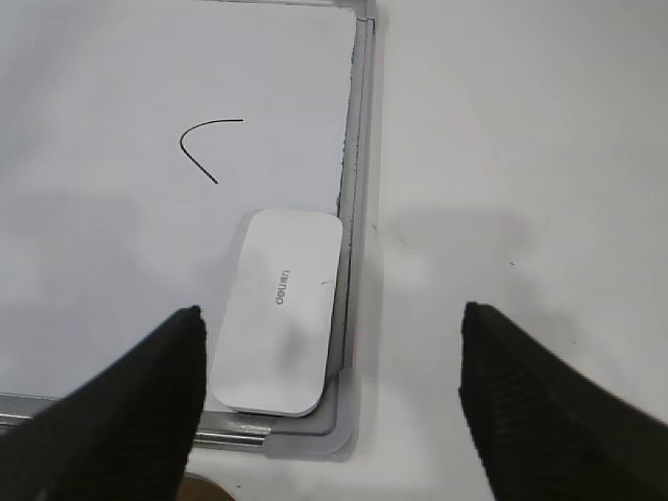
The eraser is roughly 6.0 centimeters across.
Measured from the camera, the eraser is 29.0 centimeters away.
